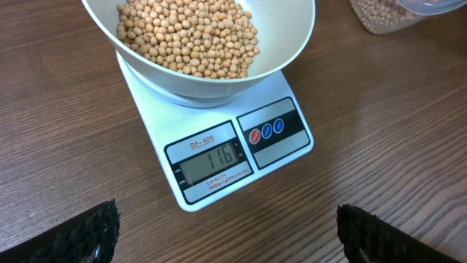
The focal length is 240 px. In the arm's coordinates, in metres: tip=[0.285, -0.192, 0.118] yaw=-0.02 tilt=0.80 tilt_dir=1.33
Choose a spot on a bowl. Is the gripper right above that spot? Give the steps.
Bowl: at (282, 19)
Where the gripper would land: (199, 212)
Error right in the picture ≈ 0.058 m
Error up in the picture ≈ 0.167 m
Picture right, in the arm's axes = (cos(yaw), sin(yaw)) = (cos(-0.02), sin(-0.02)) = (1.000, -0.020)
Picture up, in the arm's axes = (-sin(yaw), cos(yaw)) = (0.020, 1.000)
Move = error right × picture right + error up × picture up = 0.058 × (1.000, -0.020) + 0.167 × (0.020, 1.000) = (0.061, 0.166) m
Goal = tip + move = (0.285, -0.192) + (0.061, 0.166) = (0.346, -0.026) m
Length of the move = √(0.061² + 0.166²) = 0.177 m
Lined up (within 0.02 m)? 0.177 ≥ 0.02, so no
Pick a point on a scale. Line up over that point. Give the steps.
Scale: at (226, 139)
Where the gripper would land: (199, 212)
Error right in the picture ≈ 0.019 m
Error up in the picture ≈ 0.065 m
Picture right, in the arm's axes = (cos(yaw), sin(yaw)) = (cos(-0.02), sin(-0.02)) = (1.000, -0.020)
Picture up, in the arm's axes = (-sin(yaw), cos(yaw)) = (0.020, 1.000)
Move = error right × picture right + error up × picture up = 0.019 × (1.000, -0.020) + 0.065 × (0.020, 1.000) = (0.020, 0.065) m
Goal = tip + move = (0.285, -0.192) + (0.020, 0.065) = (0.305, -0.127) m
Length of the move = √(0.020² + 0.065²) = 0.068 m
Lined up already (within 0.02 m)? 0.068 ≥ 0.02, so no
